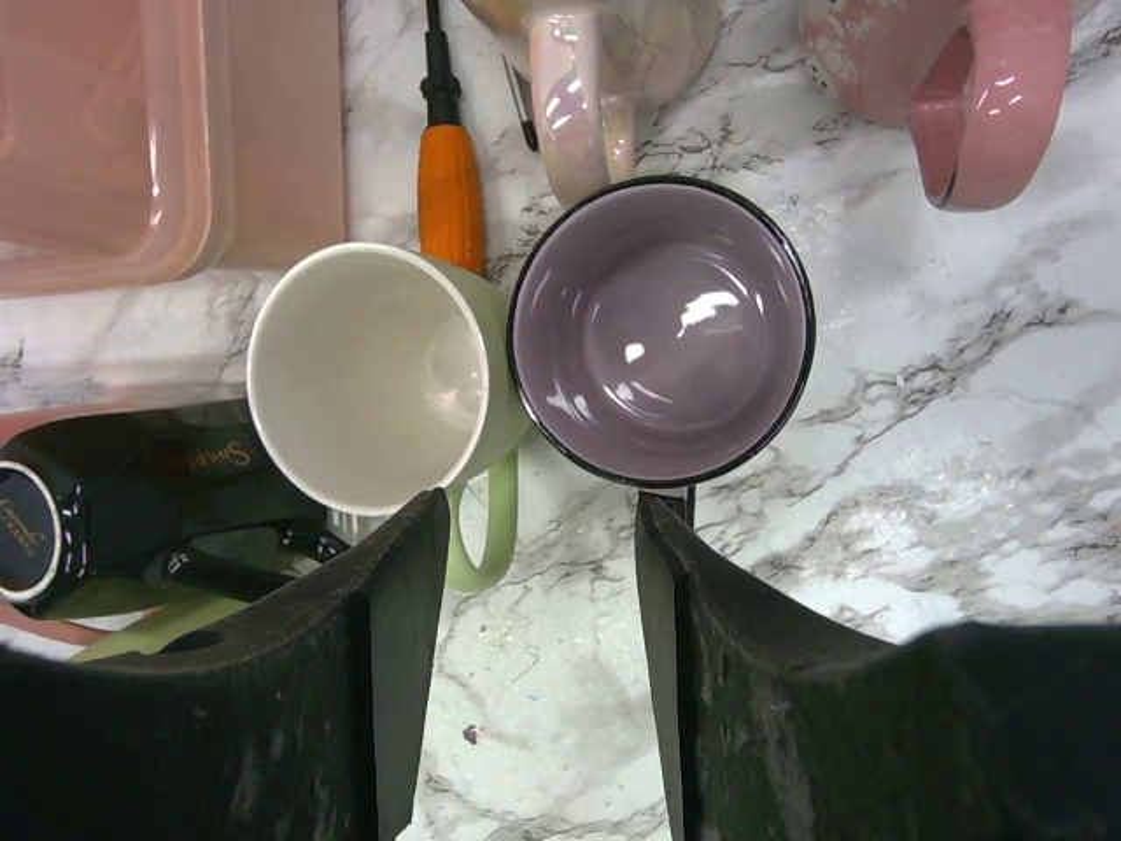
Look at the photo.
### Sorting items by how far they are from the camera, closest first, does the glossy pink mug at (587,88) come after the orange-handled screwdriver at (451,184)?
no

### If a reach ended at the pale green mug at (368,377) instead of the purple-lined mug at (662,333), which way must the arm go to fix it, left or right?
right

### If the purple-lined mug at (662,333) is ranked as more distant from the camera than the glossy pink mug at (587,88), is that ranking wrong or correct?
correct

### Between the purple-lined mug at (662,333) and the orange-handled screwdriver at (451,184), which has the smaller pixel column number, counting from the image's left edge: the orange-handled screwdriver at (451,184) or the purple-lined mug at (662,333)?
the orange-handled screwdriver

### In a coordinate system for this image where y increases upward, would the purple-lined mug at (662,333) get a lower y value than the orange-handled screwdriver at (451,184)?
yes

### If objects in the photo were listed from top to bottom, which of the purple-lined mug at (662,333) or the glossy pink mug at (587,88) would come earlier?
the glossy pink mug

